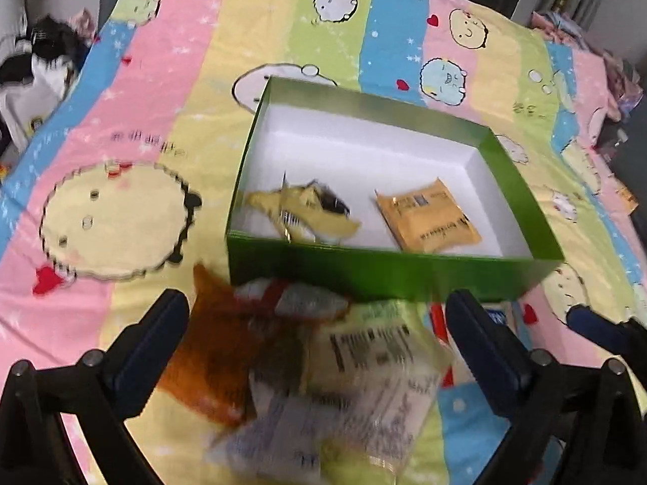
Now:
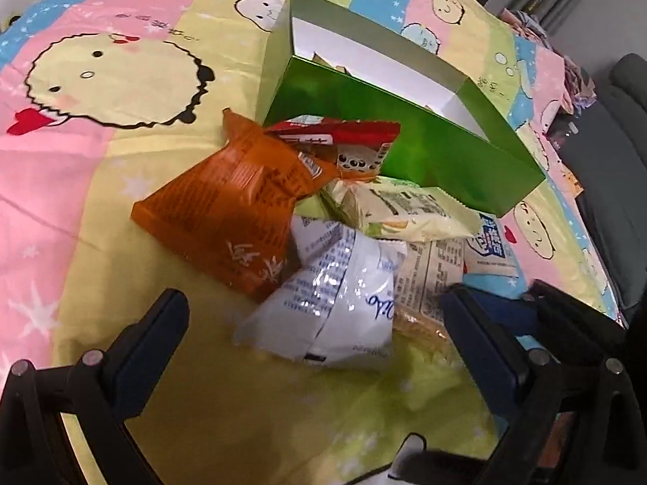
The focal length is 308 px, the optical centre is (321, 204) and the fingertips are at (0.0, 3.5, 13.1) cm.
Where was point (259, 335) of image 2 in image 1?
[222, 462]
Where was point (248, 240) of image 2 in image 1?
[212, 393]
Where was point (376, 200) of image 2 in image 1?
[327, 356]
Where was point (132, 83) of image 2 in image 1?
[125, 228]
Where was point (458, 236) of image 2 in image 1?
[425, 374]
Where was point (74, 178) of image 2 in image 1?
[88, 333]
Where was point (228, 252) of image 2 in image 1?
[200, 398]
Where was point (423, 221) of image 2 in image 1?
[375, 373]
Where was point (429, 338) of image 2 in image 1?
[377, 466]
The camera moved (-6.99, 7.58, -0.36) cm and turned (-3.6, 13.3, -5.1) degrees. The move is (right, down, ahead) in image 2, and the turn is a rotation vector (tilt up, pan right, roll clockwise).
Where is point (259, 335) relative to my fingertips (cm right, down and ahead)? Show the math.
Same point in image 1: (222, 462)
Lens distortion: too large to triangulate
Depth by eye: about 11.5 cm
Right of the camera: about -2.5 cm
Down from the camera: about 5.3 cm
Offset = (right, down, depth) - fingertips = (-2.5, 5.3, 11.5) - (0.0, 3.5, 13.1) = (-2.5, 1.8, -1.6) cm
Between the fingers? maybe
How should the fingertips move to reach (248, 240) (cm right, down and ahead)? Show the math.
Same point in image 1: (212, 393)
Lens distortion: too large to triangulate
Depth by eye: about 12.9 cm
Right of the camera = (x - centre x) * depth / focal length = (248 - 321) * 12.9 / 308 = -3.1 cm
Down from the camera = (y - centre y) * depth / focal length = (240 - 204) * 12.9 / 308 = 1.5 cm
Offset = (right, down, depth) - fingertips = (-3.1, 1.5, 12.9) - (0.0, 3.5, 13.1) = (-3.1, -2.0, -0.2) cm
Between the fingers? no
